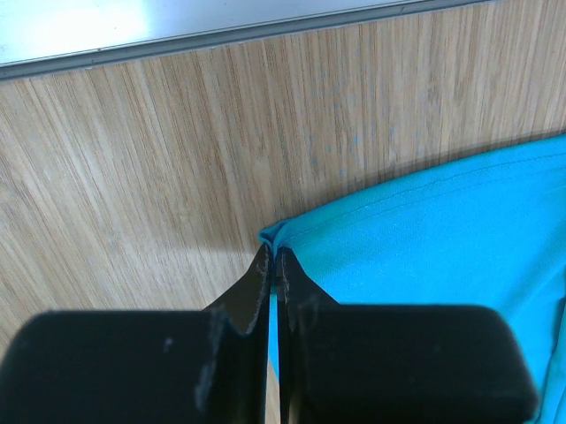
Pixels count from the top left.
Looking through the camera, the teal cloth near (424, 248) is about 171 mm away.
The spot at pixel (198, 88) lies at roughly 119 mm from the camera.
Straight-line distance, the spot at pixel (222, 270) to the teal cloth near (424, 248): 98 mm.
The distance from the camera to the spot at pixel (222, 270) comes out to 153 mm.
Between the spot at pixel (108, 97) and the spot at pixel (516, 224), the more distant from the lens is the spot at pixel (516, 224).
